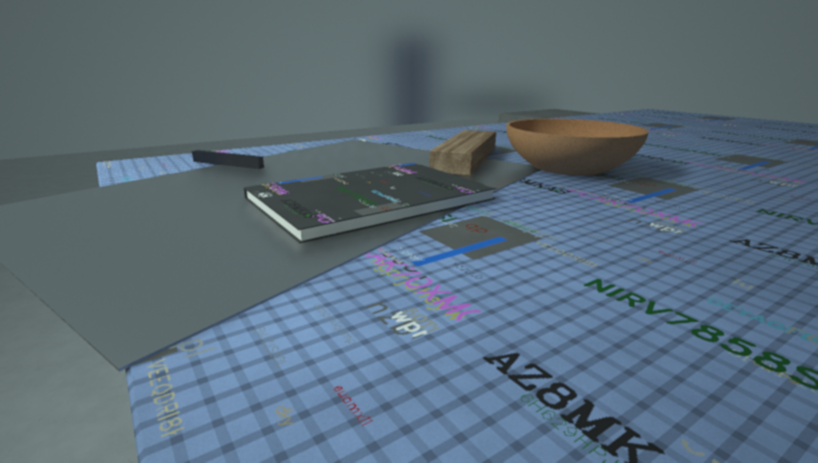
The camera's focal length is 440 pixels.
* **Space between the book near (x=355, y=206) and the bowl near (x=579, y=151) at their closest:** 9.1 centimeters
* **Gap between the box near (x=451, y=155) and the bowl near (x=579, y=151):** 2.8 centimeters
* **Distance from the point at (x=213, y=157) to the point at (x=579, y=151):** 39.3 centimeters
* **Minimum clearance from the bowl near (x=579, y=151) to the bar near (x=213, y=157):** 27.0 centimeters
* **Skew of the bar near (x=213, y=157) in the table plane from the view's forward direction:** 69°
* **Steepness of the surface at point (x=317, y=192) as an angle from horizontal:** 0°
